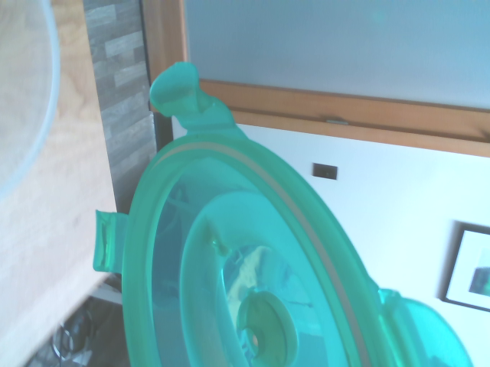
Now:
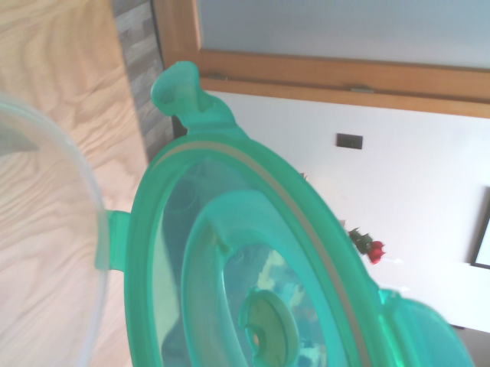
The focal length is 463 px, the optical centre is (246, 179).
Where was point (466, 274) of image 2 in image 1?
[438, 310]
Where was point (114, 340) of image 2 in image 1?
[51, 250]
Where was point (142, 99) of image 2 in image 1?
[127, 120]
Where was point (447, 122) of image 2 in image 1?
[416, 155]
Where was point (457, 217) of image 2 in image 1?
[428, 250]
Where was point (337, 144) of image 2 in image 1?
[313, 174]
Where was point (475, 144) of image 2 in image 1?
[443, 177]
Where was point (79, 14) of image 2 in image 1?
out of view
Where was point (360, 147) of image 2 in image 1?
[334, 178]
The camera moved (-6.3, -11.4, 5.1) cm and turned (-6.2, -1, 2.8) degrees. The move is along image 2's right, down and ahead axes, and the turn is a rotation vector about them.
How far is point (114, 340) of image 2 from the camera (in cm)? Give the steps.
In image 1: (51, 250)
Lens distortion: small
Without the rotation = (51, 250) rotated by (6.2, 1, -2.8) degrees = (65, 208)
Parallax in y = 208 − 340 = -132 px
Pixels from centre = 208 − 179 = 29 px
Depth = (focal length × move down − pixels from centre × move ahead) / parallax = (463 × (-11.4) − 29 × 5.1) / (-132) = (-5278.2 − 147.9) / (-132) = -5426.1 / (-132) = 41.1 cm
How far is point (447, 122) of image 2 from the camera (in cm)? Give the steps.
In image 1: (416, 155)
Lens distortion: small
Without the rotation = (416, 155) rotated by (6.2, 1, -2.8) degrees = (425, 95)
Parallax in y = 95 − 122 = -27 px
Pixels from centre = 95 − 179 = -84 px
Depth = (focal length × move down − pixels from centre × move ahead) / parallax = (463 × (-11.4) − (-84) × 5.1) / (-27) = (-5278.2 − (-428.4)) / (-27) = -4849.8 / (-27) = 179.6 cm
